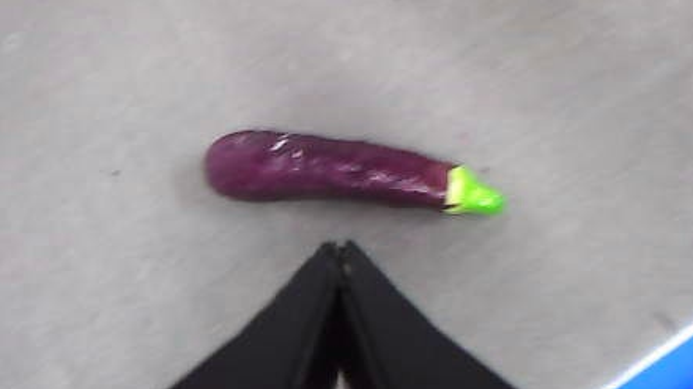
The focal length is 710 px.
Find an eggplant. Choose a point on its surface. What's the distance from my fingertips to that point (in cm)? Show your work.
Where the fingertips would meet: pixel (343, 292), depth ≈ 12.3 cm
Eggplant: pixel (254, 166), depth ≈ 39.3 cm
Ahead = object depth - fingertip depth = 39.3 - 12.3 = 27.0 cm
Right of the fingertips ≈ -4.7 cm
Down from the fingertips ≈ -0.5 cm
Distance = √(ahead² + right² + down²) = √(27.0² + (-4.7)² + (-0.5)²) = 27.4 cm
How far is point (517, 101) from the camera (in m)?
0.42
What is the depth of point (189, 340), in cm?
40.2
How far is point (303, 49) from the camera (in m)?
0.47
